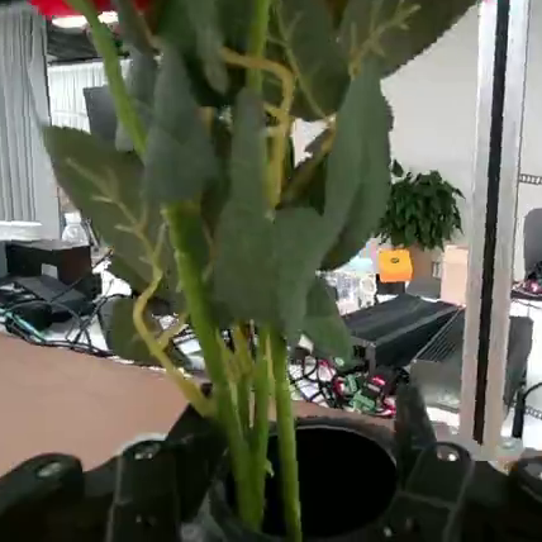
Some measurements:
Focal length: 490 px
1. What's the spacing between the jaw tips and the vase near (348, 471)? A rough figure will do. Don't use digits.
Four centimetres.
